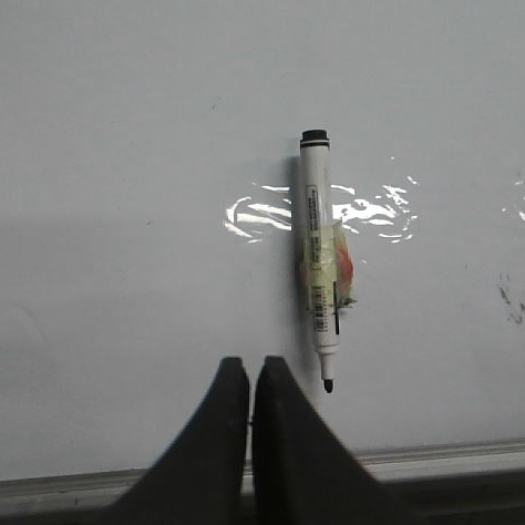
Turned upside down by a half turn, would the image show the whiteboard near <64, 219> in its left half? no
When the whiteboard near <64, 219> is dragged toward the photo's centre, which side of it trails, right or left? left
